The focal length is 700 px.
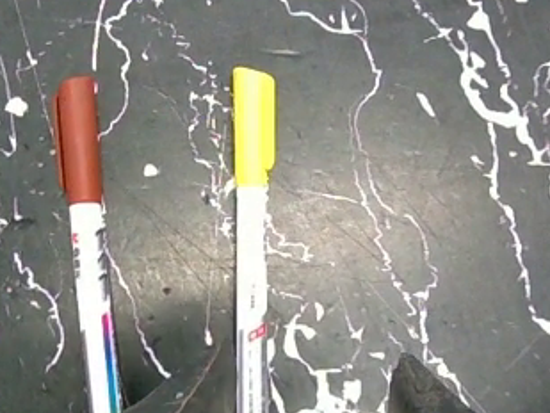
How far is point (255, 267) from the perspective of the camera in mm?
237

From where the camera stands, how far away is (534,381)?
0.815 ft

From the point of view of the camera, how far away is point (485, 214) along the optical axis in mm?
256

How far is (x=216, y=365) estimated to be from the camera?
0.434 feet

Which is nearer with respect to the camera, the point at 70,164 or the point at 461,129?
the point at 70,164

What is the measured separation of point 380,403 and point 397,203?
0.072 m

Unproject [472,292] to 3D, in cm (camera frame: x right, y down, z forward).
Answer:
(7.2, 3.2, 25.1)

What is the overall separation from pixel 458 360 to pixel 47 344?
0.143 metres

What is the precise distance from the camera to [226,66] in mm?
253

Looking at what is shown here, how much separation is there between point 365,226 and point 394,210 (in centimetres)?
1.2

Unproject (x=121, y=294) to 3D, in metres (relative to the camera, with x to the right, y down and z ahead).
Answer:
(-0.051, 0.030, 0.238)

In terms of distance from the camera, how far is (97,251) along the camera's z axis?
23.0 cm

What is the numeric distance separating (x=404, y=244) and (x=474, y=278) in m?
0.029

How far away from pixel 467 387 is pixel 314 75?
125mm

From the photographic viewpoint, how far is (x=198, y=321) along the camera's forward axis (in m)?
0.239

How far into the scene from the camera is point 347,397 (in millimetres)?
240

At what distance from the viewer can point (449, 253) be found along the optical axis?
9.92 inches

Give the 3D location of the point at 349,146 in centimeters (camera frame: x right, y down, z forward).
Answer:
(2.7, -2.1, 25.4)

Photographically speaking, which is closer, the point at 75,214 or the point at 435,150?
the point at 75,214

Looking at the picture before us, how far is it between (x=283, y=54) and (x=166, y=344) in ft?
0.361
